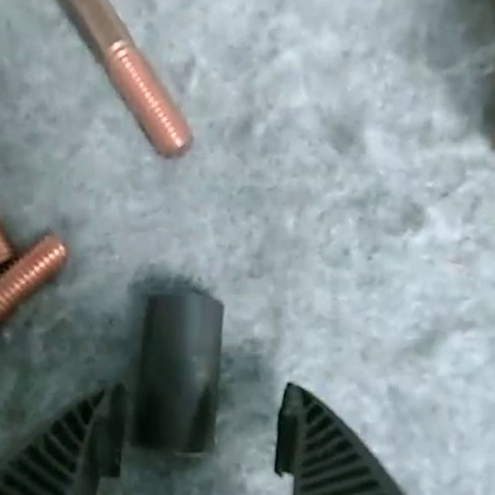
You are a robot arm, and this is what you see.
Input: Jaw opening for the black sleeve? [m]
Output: 0.019
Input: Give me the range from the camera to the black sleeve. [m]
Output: 0.121
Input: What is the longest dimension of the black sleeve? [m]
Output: 0.040
